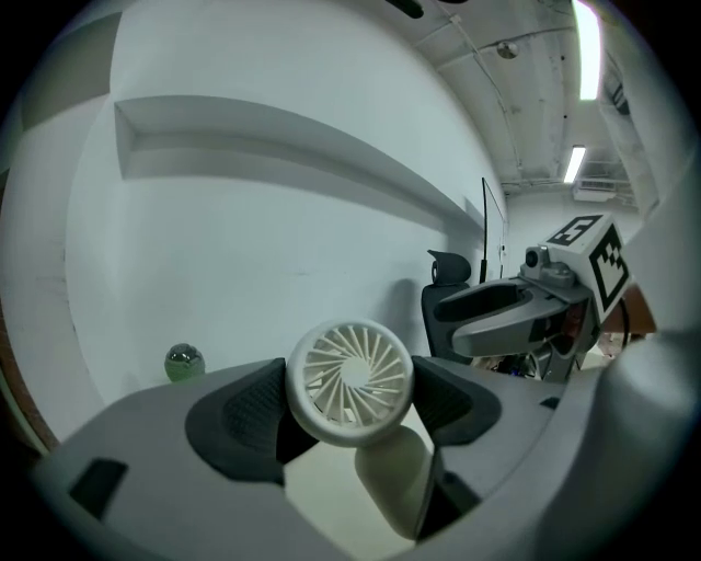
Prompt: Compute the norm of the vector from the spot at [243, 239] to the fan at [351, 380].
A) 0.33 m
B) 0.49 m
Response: B

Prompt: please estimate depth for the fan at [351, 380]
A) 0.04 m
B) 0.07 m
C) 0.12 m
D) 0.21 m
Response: B

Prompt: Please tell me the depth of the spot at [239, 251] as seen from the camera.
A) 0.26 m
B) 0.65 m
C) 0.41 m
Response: C

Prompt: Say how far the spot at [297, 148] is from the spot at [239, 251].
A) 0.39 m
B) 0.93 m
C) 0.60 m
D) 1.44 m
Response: A

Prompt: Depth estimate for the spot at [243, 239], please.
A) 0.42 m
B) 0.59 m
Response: A

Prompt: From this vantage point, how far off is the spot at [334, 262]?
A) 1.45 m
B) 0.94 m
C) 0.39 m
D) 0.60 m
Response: D

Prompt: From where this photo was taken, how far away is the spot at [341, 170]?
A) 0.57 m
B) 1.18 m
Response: A

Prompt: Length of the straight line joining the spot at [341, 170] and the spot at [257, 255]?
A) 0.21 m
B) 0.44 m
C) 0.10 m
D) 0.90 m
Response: B

